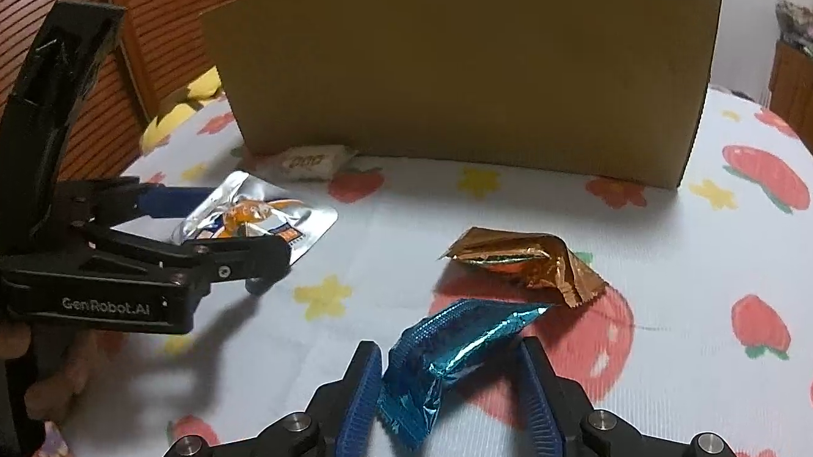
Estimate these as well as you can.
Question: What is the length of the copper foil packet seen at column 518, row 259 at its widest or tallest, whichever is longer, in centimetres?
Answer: 6.4

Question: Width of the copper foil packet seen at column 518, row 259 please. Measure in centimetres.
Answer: 2.1

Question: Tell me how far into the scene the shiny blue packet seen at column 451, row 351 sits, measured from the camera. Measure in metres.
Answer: 0.108

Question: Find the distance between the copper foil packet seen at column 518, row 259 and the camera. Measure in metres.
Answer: 0.137

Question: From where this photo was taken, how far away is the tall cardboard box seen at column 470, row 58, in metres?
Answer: 0.165

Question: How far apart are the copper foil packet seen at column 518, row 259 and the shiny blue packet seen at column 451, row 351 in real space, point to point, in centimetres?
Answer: 4.7

